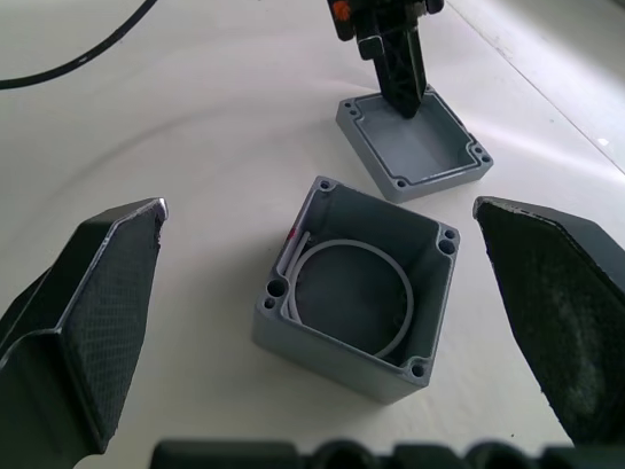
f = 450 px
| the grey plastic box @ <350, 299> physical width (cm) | 7 |
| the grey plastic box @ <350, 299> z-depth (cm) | 21 |
